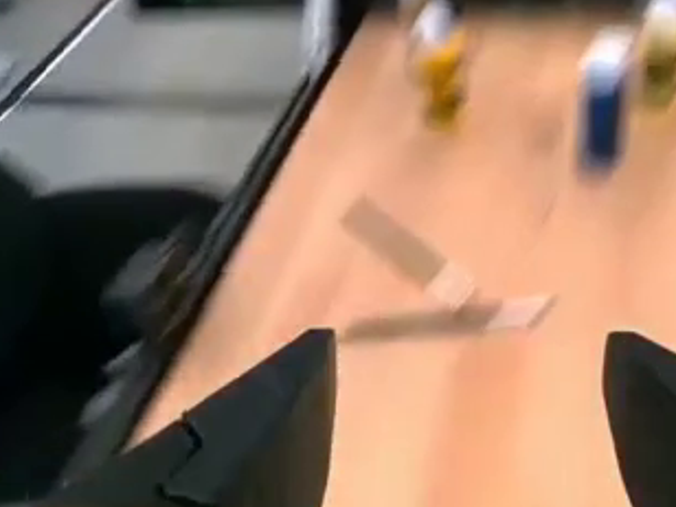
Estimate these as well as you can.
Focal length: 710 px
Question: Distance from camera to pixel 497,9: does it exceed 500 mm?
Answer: yep

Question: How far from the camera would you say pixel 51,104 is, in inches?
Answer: It's roughly 96.0 in from the lens.

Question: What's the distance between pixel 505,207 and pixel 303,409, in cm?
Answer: About 47.6 cm, straight-line.

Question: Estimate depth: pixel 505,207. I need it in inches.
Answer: 21.2 in or so.

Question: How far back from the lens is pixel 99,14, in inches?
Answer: About 112.3 in.

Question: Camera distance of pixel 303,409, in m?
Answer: 0.084 m or so.

